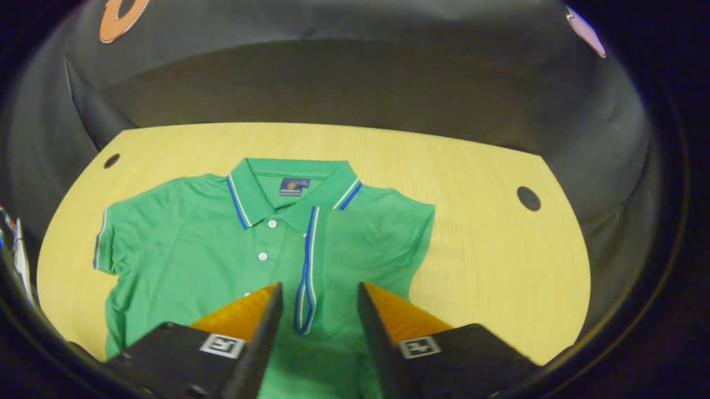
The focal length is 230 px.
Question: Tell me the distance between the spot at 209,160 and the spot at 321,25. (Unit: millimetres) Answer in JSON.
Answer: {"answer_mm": 282}

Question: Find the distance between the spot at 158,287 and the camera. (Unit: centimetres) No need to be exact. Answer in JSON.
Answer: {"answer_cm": 15}

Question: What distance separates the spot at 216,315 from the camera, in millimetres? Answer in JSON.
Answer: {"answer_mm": 83}

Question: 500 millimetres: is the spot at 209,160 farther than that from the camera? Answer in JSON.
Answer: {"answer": false}

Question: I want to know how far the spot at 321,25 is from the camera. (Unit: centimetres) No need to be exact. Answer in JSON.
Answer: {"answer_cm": 19}

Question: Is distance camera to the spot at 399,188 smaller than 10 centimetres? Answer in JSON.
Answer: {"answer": false}

